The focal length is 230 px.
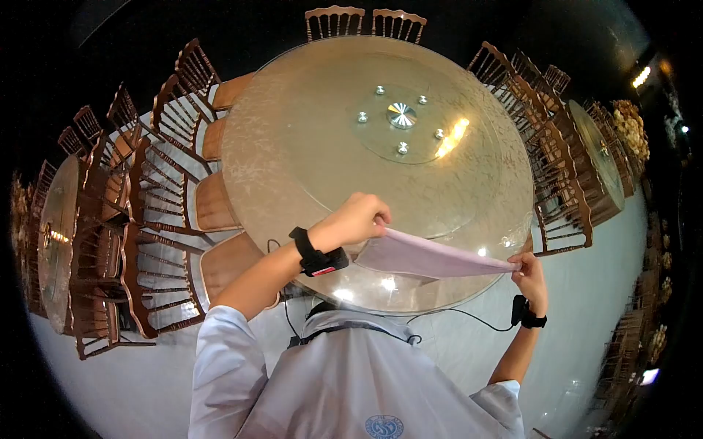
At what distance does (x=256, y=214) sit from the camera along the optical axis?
28.21 inches

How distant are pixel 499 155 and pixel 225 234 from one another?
171.6 cm

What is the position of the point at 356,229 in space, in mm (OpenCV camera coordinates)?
(4, 26, 317)

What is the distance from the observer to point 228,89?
1.193 metres

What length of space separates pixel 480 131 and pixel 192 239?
6.319ft

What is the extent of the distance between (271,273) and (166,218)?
183.9 centimetres

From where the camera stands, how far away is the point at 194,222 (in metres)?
0.935

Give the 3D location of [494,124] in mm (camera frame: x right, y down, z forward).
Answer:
(825, -512, 1076)

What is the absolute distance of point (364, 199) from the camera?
338mm

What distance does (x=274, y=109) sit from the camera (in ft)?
2.893

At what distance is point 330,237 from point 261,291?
124 millimetres

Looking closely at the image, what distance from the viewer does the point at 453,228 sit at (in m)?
0.799

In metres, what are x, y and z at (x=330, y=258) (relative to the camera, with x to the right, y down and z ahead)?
(-0.036, 0.072, 0.340)

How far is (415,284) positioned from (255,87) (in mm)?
1113

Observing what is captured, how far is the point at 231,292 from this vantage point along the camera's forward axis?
0.277 m

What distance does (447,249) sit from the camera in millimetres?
421

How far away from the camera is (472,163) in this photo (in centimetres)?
93.4

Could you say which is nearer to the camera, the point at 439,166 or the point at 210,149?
the point at 439,166

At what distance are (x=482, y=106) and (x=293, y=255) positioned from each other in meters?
1.372
